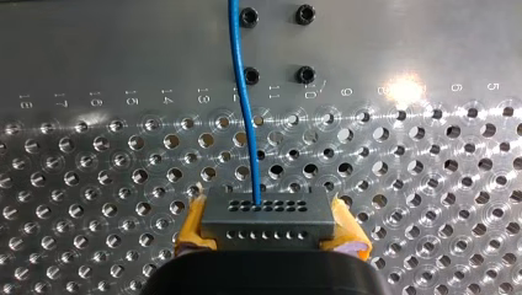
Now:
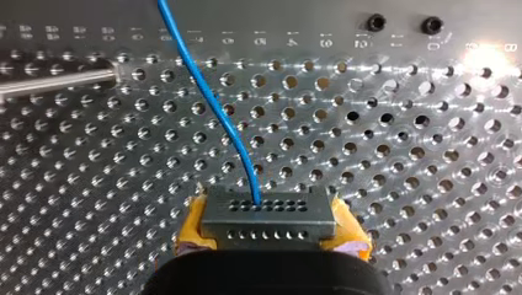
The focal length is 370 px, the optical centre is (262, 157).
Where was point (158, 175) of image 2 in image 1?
[34, 258]
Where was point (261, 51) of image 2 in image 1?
[135, 111]
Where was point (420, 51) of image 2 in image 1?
[298, 100]
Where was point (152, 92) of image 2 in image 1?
[16, 166]
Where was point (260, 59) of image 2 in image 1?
[135, 120]
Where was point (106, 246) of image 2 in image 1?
out of view
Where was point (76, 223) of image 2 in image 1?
out of view
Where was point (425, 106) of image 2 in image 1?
[312, 154]
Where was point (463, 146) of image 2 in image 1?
[356, 191]
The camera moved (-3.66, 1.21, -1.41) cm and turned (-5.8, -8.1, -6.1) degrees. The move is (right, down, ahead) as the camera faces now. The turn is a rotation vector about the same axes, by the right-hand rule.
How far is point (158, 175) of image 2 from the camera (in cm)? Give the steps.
Same point in image 1: (34, 258)
Lens distortion: small
Corrected for the turn = (34, 258) rotated by (5.8, 8.1, 6.1) degrees = (98, 193)
Disparity in x = 98 - 158 = -60 px
Pixels from centre = 98 - 262 = -164 px
Depth = (focal length · move right - pixels from centre · move ahead) / disparity = (370 · (-3.66) - (-164) · (-1.41)) / (-60) = (-1354.2 - 231.24) / (-60) = -1585.44 / (-60) = 26.4 cm
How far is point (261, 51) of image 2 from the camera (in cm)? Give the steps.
Same point in image 1: (135, 111)
Lens distortion: small
Corrected for the turn = (135, 111) rotated by (5.8, 8.1, 6.1) degrees = (197, 64)
Disparity in x = 197 - 261 = -64 px
Pixels from centre = 197 - 262 = -65 px
Depth = (focal length · move right - pixels from centre · move ahead) / disparity = (370 · (-3.66) - (-65) · (-1.41)) / (-64) = (-1354.2 - 91.65) / (-64) = -1445.85 / (-64) = 22.6 cm
